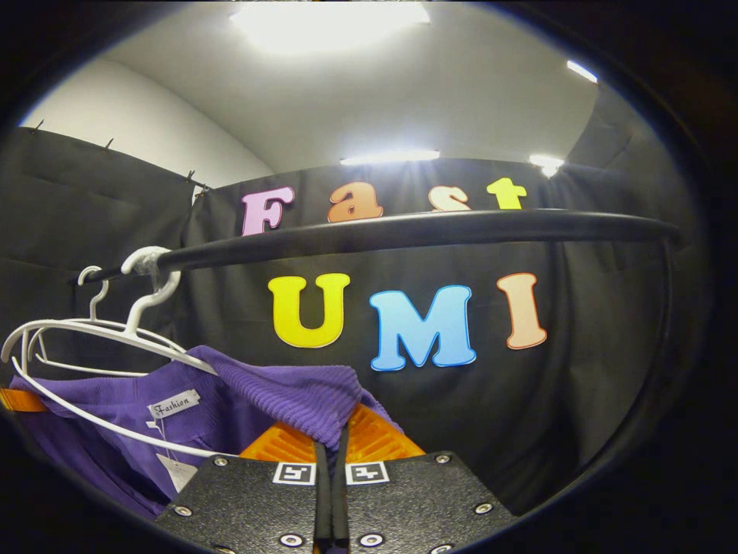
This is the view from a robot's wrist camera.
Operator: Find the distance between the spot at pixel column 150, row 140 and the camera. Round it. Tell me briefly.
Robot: The depth of the spot at pixel column 150, row 140 is 33 in.
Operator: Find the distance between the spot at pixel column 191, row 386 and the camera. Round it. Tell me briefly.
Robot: The depth of the spot at pixel column 191, row 386 is 5 in.
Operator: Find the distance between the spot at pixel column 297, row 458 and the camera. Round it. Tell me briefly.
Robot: The depth of the spot at pixel column 297, row 458 is 3 in.
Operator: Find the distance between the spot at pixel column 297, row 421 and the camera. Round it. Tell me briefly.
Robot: The depth of the spot at pixel column 297, row 421 is 4 in.
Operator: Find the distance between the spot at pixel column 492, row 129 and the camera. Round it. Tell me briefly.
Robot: The depth of the spot at pixel column 492, row 129 is 81 in.
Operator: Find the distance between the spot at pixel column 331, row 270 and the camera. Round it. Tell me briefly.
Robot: The depth of the spot at pixel column 331, row 270 is 37 in.
